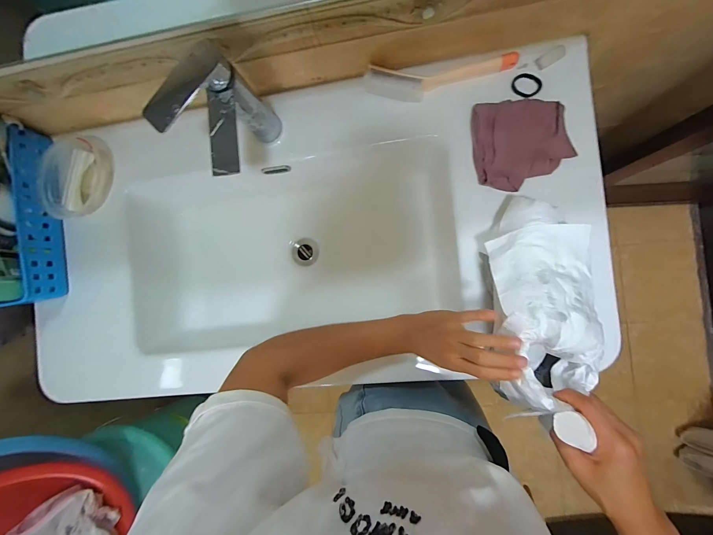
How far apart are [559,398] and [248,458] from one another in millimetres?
328

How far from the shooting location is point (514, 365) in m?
0.334

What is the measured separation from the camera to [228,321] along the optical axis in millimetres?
716

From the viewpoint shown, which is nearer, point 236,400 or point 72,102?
point 236,400

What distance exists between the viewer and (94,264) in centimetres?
57.9

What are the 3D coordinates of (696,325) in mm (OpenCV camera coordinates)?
(1284, 221, 1148)

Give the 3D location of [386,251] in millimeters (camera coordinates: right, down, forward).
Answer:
(64, -34, 639)

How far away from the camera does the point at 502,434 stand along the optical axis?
126.3cm

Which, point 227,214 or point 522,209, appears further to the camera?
point 227,214

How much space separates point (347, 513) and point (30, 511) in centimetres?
71.6

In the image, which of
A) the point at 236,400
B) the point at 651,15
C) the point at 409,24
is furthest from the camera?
the point at 651,15

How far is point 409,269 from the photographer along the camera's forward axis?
2.050 feet

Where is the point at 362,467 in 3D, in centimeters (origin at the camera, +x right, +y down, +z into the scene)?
(0.7, 23.4, 35.7)

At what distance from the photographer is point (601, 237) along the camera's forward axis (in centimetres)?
44.9

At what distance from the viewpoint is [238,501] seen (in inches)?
8.09

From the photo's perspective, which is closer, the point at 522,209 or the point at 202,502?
the point at 202,502

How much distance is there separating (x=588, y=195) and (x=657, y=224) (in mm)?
1066

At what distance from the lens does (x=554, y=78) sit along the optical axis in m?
0.457

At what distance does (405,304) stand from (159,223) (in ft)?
1.703

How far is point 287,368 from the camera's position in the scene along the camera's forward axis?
37.0 centimetres

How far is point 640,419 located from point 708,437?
19.1 cm

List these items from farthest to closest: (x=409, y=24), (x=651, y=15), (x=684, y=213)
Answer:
(x=684, y=213)
(x=651, y=15)
(x=409, y=24)

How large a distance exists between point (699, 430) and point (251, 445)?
1640 mm
